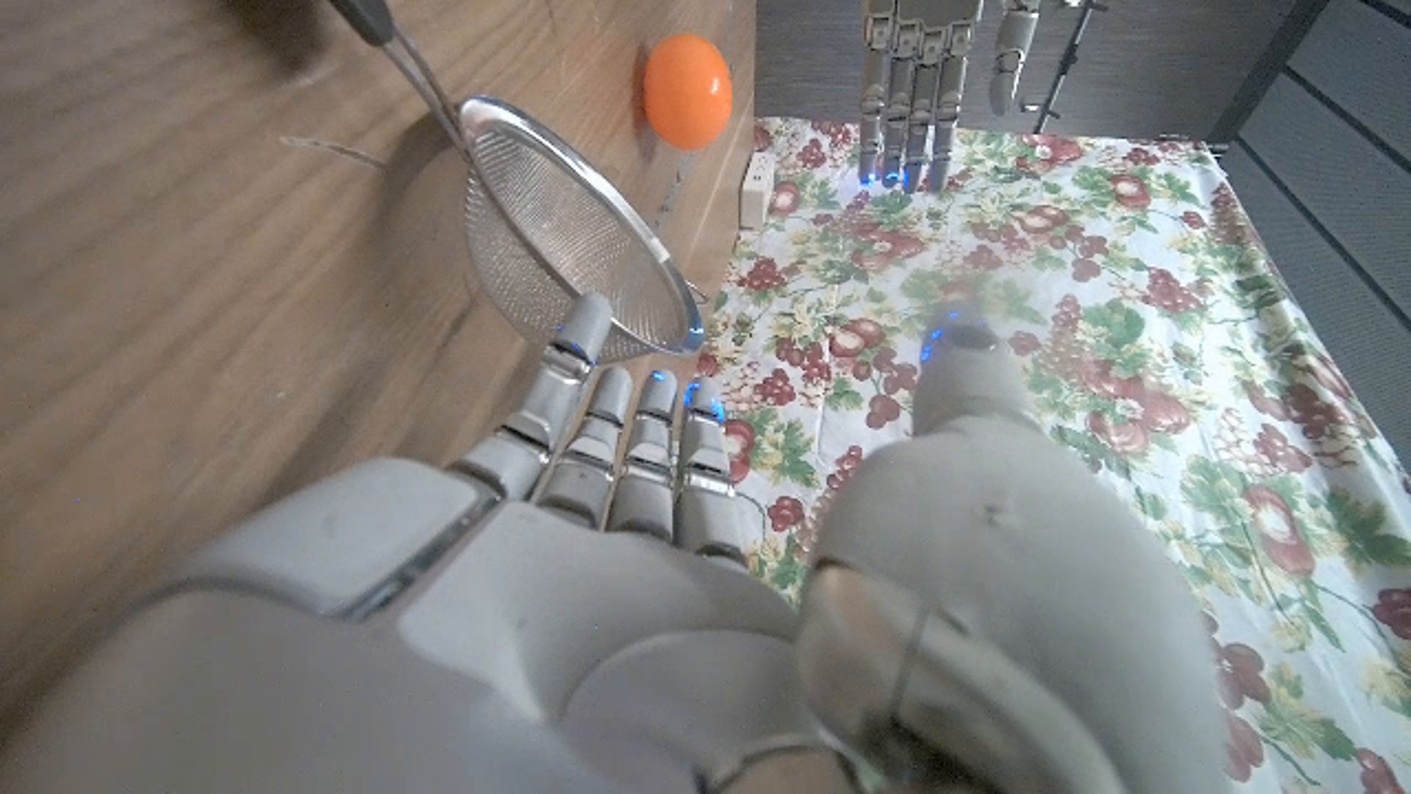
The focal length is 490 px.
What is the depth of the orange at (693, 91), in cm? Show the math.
Physical size ≈ 6.8 cm
Edge pixels: (644, 91), (730, 91)
Size in the image = 730 − 644 = 86 px
Distance from the camera = focal length × physical size / size in the image = 490 × 6.8 / 86 = 38.7 cm
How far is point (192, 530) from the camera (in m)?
0.138
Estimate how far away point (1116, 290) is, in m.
0.739
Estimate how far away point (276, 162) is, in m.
0.147
